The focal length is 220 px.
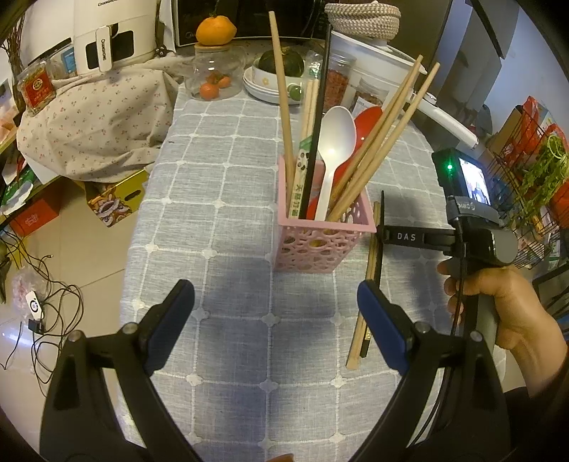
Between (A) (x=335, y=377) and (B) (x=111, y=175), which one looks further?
(B) (x=111, y=175)

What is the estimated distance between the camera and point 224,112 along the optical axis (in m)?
0.382

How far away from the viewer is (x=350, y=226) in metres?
0.156

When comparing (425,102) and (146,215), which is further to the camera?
(425,102)

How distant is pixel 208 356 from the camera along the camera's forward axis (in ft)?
0.579

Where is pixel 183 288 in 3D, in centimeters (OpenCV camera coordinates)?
(-4.5, 3.2, 9.8)

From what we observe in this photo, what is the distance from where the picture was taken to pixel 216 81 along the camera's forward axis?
38.9 cm

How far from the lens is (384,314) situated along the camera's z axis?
8.0 cm

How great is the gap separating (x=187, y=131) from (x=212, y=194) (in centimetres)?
15.9

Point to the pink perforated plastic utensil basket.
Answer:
(320,245)

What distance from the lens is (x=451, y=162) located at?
0.471 ft

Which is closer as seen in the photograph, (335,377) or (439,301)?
(335,377)

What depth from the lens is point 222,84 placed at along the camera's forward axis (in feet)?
1.315

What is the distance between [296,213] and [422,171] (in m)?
0.340

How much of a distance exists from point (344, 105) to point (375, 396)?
0.529 m

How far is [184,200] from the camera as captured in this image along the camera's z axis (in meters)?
0.268

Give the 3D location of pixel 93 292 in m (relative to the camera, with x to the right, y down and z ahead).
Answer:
(-0.523, 0.197, 0.445)

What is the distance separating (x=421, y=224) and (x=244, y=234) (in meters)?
0.273
